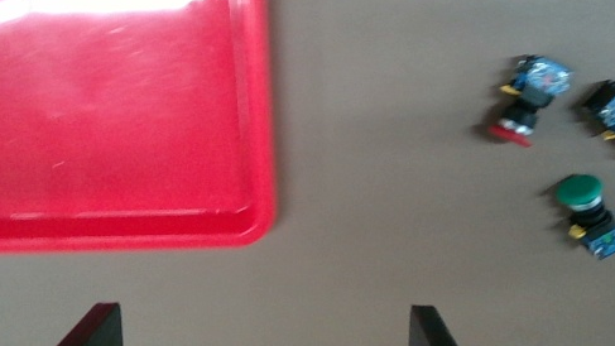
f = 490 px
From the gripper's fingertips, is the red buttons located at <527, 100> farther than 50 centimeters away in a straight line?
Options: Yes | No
No
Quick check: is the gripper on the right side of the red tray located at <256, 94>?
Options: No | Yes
Yes
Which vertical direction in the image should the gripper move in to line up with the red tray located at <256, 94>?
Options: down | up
up
